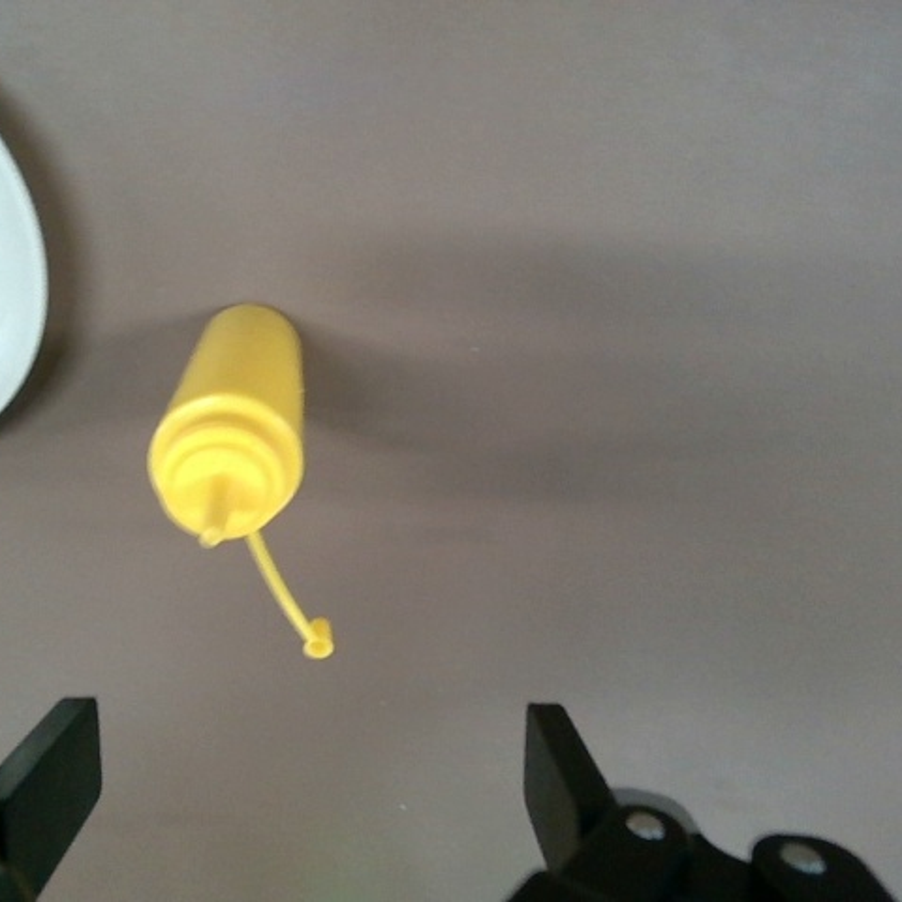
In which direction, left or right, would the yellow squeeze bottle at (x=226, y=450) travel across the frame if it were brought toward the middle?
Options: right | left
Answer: right
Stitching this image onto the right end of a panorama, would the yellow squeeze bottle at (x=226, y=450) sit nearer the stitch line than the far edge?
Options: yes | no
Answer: yes
